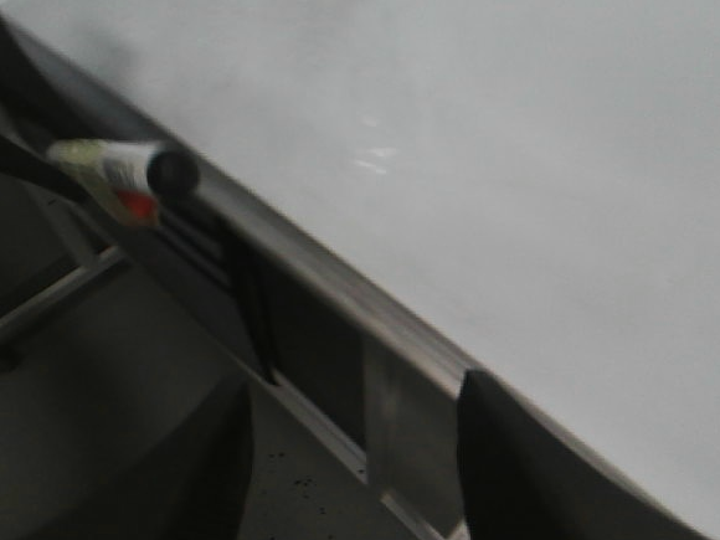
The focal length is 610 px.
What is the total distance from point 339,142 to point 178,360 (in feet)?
3.353

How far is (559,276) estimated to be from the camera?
22.7 centimetres

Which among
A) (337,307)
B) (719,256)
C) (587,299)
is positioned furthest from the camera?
(337,307)

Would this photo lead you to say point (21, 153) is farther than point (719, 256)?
Yes

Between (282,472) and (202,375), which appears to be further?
(202,375)

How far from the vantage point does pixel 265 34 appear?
0.284m

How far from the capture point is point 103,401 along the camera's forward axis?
118.5 cm

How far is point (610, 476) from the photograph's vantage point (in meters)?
0.219

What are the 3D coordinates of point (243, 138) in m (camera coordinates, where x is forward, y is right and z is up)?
(0.295, -0.057, 0.064)

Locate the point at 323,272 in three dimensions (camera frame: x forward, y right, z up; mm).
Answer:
(268, -16, -1)

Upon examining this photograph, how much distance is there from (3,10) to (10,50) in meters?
0.192

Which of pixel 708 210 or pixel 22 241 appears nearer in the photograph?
pixel 708 210

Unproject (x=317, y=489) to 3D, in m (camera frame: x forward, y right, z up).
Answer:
(1.037, -0.072, -0.368)

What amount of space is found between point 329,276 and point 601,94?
0.424ft

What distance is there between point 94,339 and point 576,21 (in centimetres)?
121.7

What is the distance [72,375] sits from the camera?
47.94 inches

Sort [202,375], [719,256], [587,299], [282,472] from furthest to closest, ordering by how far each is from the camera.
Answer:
[202,375] → [282,472] → [587,299] → [719,256]

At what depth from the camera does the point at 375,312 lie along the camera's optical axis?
0.256 m

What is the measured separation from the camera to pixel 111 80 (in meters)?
0.338

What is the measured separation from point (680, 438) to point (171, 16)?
29.7 centimetres

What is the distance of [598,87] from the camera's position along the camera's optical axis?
21.3 cm

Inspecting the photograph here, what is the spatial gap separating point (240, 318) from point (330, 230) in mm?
310

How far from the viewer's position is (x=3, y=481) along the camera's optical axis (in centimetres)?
112.1
